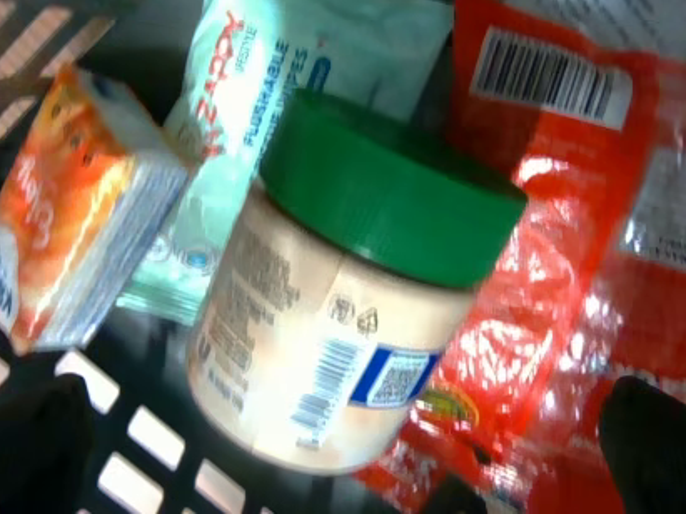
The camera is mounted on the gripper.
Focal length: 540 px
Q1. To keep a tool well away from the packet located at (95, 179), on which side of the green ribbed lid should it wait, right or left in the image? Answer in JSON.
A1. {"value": "right"}

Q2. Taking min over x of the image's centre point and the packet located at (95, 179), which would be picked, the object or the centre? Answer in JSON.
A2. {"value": "the object"}

